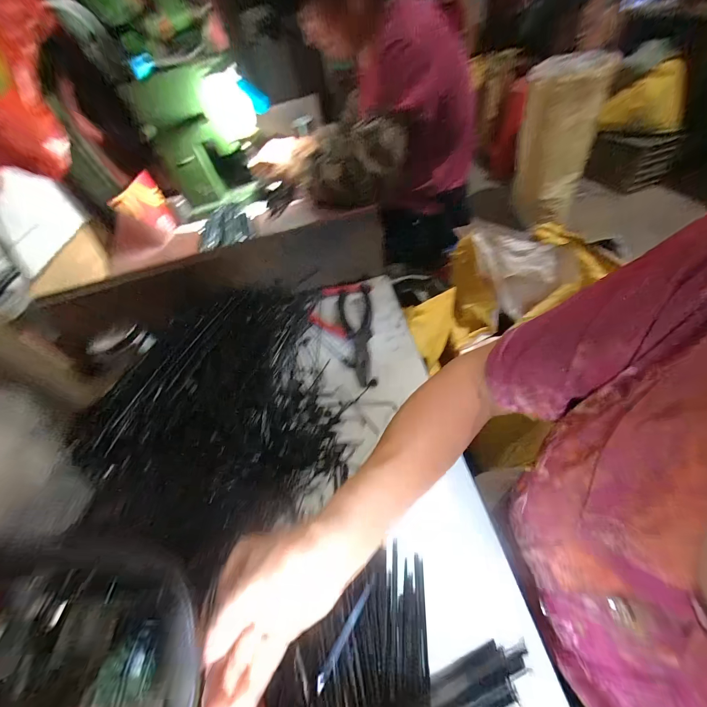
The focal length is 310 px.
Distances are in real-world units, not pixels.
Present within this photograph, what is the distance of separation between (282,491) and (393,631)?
0.15 metres

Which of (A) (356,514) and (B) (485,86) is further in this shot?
(B) (485,86)

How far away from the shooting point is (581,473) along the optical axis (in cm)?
19.3

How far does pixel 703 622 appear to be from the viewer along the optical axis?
0.446ft

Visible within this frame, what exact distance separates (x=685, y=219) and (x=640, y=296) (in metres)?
2.43

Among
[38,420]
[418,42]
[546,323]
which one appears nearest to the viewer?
[546,323]

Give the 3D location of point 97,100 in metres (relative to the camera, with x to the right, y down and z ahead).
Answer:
(-0.518, -0.512, 0.622)

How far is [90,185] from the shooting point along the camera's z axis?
2.074 feet

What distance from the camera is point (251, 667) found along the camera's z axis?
206 millimetres

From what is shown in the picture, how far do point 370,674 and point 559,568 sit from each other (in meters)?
0.15

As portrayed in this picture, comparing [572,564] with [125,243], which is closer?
[572,564]

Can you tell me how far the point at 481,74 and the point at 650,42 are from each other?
0.86 m

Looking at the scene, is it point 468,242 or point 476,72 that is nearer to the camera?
point 468,242

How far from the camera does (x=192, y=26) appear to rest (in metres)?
0.55

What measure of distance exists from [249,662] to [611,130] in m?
2.27

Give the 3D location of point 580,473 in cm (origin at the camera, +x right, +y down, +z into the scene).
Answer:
(14.4, 7.6, 19.5)

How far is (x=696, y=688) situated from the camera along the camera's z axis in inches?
5.37

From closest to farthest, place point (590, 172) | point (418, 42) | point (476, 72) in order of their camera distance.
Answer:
point (418, 42) → point (590, 172) → point (476, 72)

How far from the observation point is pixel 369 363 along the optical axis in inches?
16.17

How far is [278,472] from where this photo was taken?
333mm

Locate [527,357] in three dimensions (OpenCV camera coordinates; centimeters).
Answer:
(14.2, 0.3, 25.1)

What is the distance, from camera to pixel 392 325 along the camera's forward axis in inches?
17.78

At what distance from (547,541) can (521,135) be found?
1882 mm
